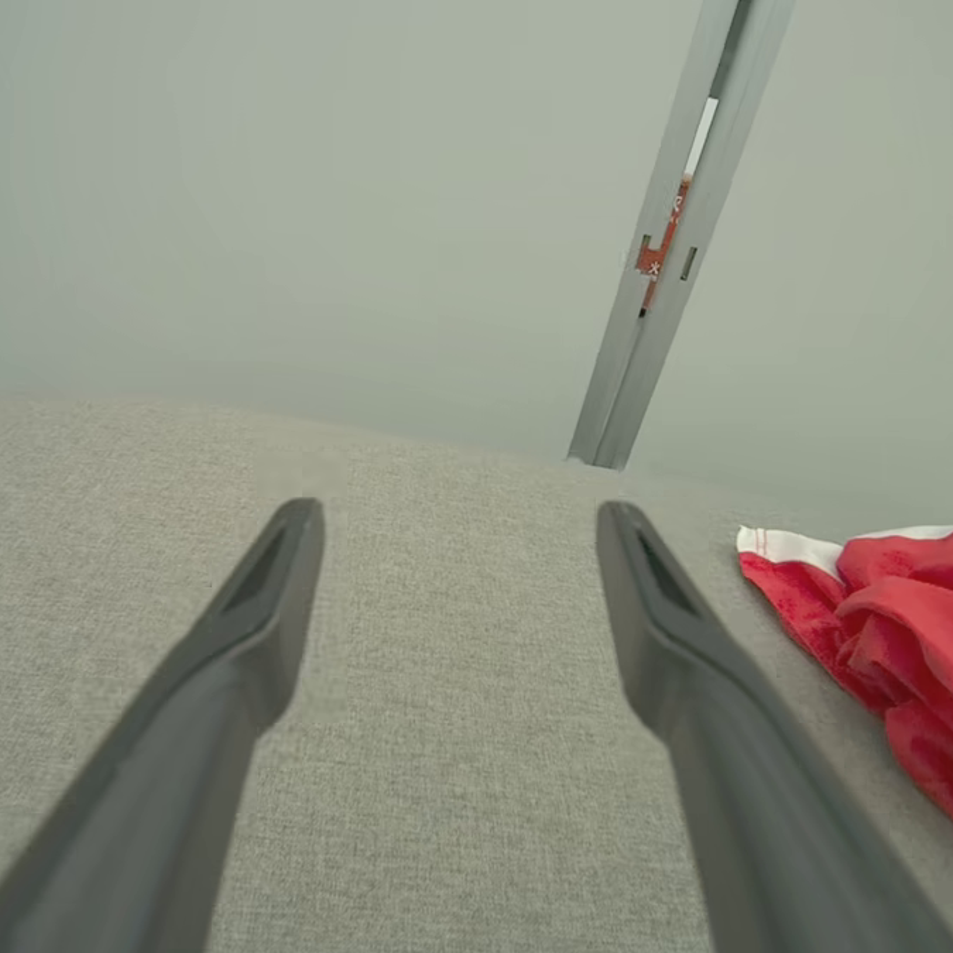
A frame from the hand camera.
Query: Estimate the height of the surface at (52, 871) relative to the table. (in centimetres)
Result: 14.8 cm
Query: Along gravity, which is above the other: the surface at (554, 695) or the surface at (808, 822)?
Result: the surface at (808, 822)
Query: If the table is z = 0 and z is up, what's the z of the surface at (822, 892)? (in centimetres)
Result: 15.8 cm
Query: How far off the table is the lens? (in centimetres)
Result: 20.8 cm
